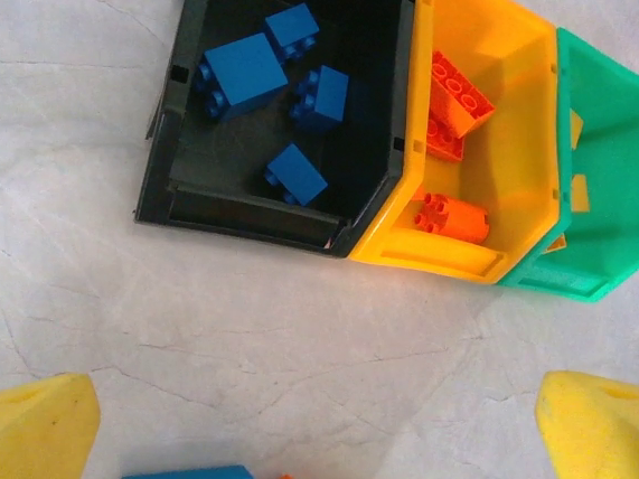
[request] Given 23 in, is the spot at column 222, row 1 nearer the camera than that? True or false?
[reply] true
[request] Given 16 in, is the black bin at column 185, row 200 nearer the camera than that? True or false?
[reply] true
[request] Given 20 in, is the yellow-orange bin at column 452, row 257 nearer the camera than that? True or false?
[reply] true
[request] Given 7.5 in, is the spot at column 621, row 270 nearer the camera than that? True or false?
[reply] false
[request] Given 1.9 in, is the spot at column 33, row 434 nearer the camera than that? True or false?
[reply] false
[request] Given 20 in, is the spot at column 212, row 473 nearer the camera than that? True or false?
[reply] true
